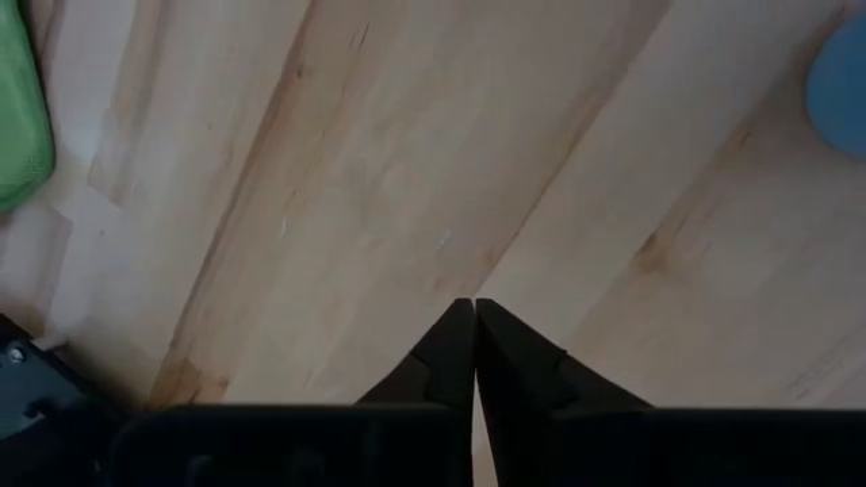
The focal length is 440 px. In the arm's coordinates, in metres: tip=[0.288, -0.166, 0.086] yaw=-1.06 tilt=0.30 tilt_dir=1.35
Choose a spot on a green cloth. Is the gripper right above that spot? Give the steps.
Green cloth: at (25, 129)
Where the gripper would land: (506, 258)
Offset right in the picture ≈ -0.279 m
Offset up in the picture ≈ 0.067 m
Picture right, in the arm's axes = (cos(yaw), sin(yaw)) = (cos(-1.06), sin(-1.06)) = (0.489, -0.872)
Picture up, in the arm's axes = (-sin(yaw), cos(yaw)) = (0.872, 0.489)
Move = offset right × picture right + offset up × picture up = -0.279 × (0.489, -0.872) + 0.067 × (0.872, 0.489) = (-0.078, 0.276) m
Target = tip + move = (0.288, -0.166) + (-0.078, 0.276) = (0.210, 0.110) m
Distance to move = √((-0.078)² + 0.276²) = 0.287 m
Lined up (within 0.02 m)? 0.287 ≥ 0.02, so no
